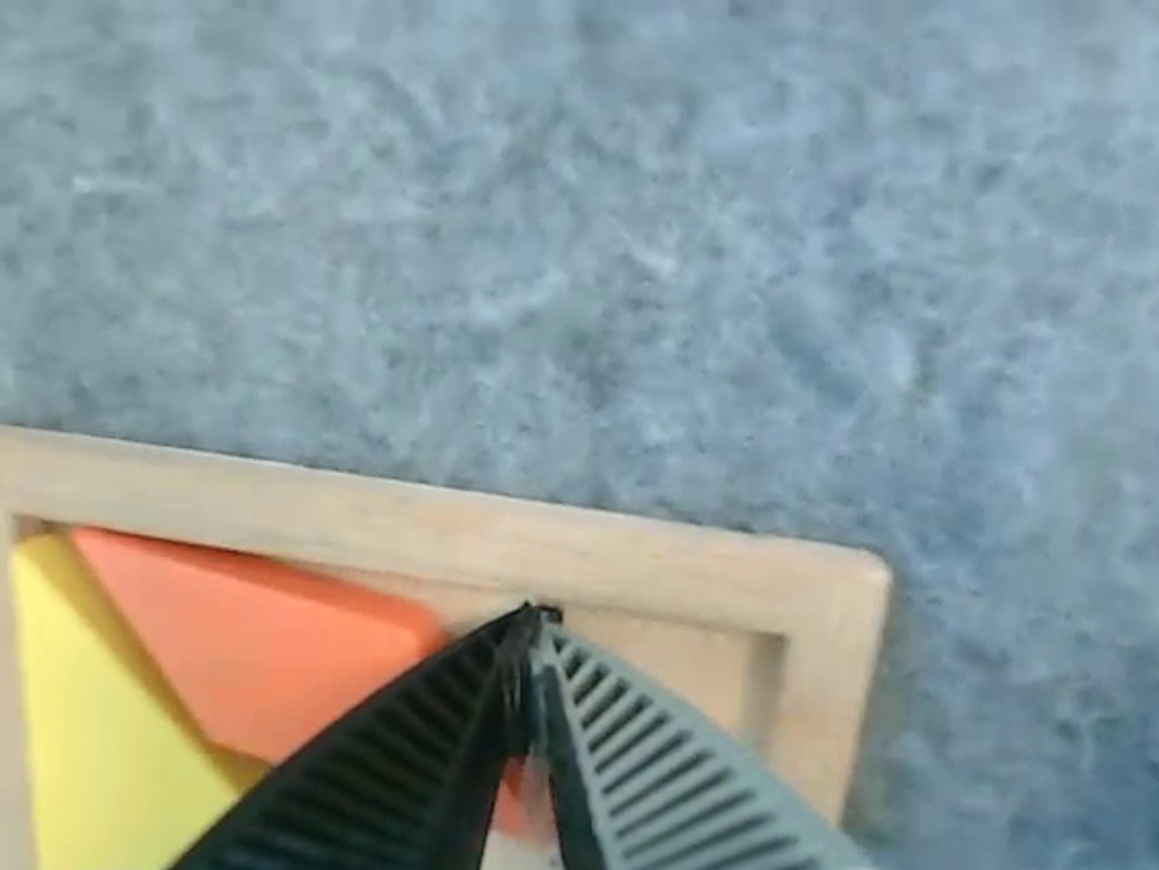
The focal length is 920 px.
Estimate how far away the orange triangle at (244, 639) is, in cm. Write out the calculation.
Real size ≈ 2.8 cm
Endpoints: (217, 743), (266, 560)
Size in the image = sqrt((266 - 217)^2 + (743 - 560)^2) = 189 px
Distance = focal length * real size / size in the image = 920 * 2.8 / 189 = 13.6 cm
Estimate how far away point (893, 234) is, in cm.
10.2
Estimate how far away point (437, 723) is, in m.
0.104
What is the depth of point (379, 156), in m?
0.112
